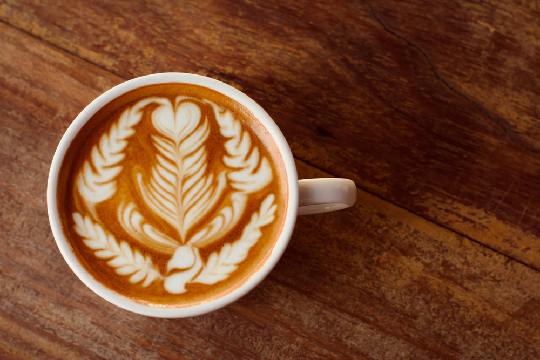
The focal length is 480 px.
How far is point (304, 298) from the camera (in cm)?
24.2
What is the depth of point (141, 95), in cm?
20.7
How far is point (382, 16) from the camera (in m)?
0.250
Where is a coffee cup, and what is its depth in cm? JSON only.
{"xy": [179, 196], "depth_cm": 20.5}
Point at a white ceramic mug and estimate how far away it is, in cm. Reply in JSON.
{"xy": [297, 196], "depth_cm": 19.9}
